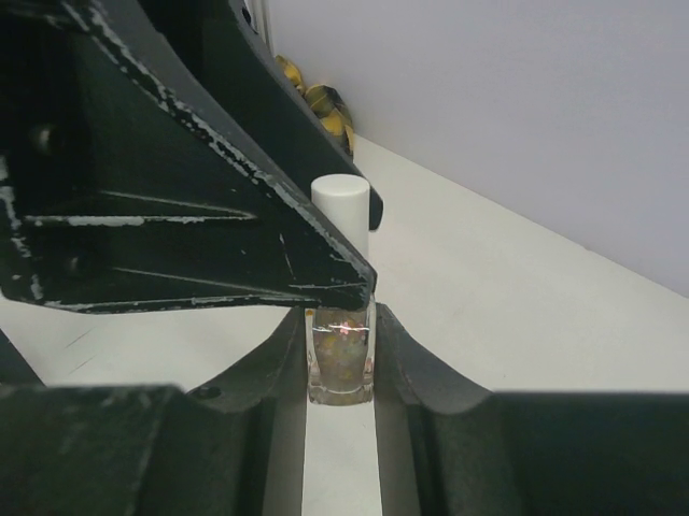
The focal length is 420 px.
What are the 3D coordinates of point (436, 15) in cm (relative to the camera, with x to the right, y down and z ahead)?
(14.0, -38.2, 64.1)

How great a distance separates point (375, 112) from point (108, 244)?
79.8 centimetres

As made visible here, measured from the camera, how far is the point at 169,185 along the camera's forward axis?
0.099 meters

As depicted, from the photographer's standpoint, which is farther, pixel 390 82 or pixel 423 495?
pixel 390 82

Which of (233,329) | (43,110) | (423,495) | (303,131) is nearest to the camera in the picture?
(423,495)

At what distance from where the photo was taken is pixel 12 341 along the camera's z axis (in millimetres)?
573

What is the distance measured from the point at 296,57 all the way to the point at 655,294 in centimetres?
79.5

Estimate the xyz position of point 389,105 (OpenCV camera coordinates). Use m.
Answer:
(0.083, -0.303, 0.804)

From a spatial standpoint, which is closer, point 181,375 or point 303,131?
point 303,131

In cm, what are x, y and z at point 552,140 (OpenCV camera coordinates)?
(31.8, -18.9, 64.0)

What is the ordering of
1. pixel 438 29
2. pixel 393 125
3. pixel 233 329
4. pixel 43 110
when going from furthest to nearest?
pixel 393 125 → pixel 438 29 → pixel 233 329 → pixel 43 110

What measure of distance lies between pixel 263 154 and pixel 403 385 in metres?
0.063

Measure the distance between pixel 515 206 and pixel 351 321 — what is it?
0.714m

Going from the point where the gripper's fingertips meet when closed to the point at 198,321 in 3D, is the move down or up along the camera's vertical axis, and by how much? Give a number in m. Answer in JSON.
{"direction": "down", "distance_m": 0.066}

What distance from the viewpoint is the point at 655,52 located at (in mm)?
499

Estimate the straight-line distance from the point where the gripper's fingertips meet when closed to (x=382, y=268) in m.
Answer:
0.525

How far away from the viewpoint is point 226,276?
0.110 metres

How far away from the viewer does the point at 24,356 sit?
0.559 meters

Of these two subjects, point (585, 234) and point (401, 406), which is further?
point (585, 234)

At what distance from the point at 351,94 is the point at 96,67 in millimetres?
821

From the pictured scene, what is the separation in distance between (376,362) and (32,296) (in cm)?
8.8

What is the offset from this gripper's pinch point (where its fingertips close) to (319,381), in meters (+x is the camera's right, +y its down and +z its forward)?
(-0.007, 0.018, -0.023)

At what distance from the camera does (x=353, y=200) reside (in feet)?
0.351

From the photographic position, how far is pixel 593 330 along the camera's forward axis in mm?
604

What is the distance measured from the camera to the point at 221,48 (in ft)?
0.429

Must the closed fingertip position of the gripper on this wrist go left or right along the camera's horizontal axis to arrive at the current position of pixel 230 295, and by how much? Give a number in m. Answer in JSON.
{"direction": "left", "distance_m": 0.029}

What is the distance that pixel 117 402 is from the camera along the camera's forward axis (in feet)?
0.111
